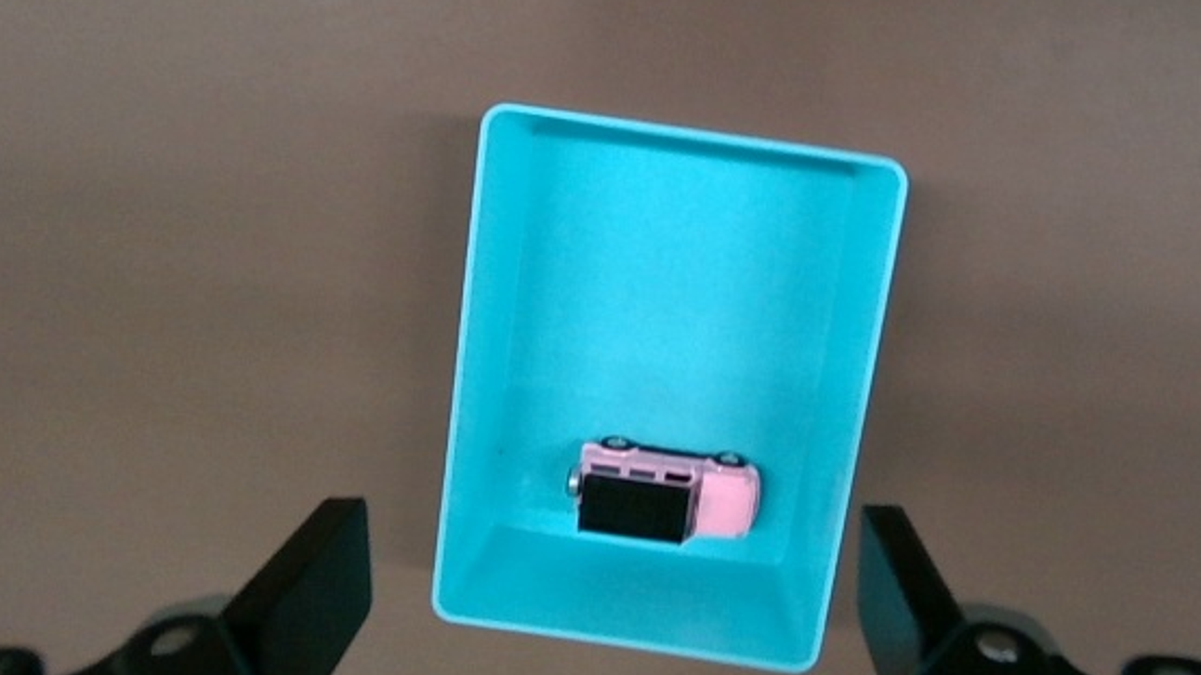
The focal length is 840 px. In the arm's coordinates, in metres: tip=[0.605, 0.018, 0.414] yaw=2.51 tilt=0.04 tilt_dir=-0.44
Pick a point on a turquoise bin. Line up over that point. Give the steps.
Turquoise bin: at (678, 284)
Going straight down, the gripper lands at: (678, 233)
Gap right in the picture ≈ -0.001 m
Gap up in the picture ≈ -0.034 m
Picture right, in the arm's axes = (cos(yaw), sin(yaw)) = (cos(2.51), sin(2.51)) = (-0.807, 0.590)
Picture up, in the arm's axes = (-sin(yaw), cos(yaw)) = (-0.590, -0.807)
Move = gap right * picture right + gap up * picture up = -0.001 * (-0.807, 0.590) + (-0.034) * (-0.590, -0.807) = (0.021, 0.027) m
Target = tip + move = (0.605, 0.018) + (0.021, 0.027) = (0.626, 0.045) m
Distance to move = sqrt(0.021^2 + 0.027^2) = 0.034 m
Lined up before moving (within 0.02 m)? 0.034 >= 0.02, so no
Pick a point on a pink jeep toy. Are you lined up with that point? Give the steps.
Pink jeep toy: at (635, 490)
Going straight down, the gripper lands at: (678, 233)
Gap right in the picture ≈ -0.030 m
Gap up in the picture ≈ -0.159 m
Picture right, in the arm's axes = (cos(yaw), sin(yaw)) = (cos(2.51), sin(2.51)) = (-0.807, 0.590)
Picture up, in the arm's axes = (-sin(yaw), cos(yaw)) = (-0.590, -0.807)
Move = gap right * picture right + gap up * picture up = -0.030 * (-0.807, 0.590) + (-0.159) * (-0.590, -0.807) = (0.118, 0.111) m
Target = tip + move = (0.605, 0.018) + (0.118, 0.111) = (0.723, 0.129) m
Distance to move = sqrt(0.118^2 + 0.111^2) = 0.162 m
Lined up (within 0.02 m)? 0.162 >= 0.02, so no
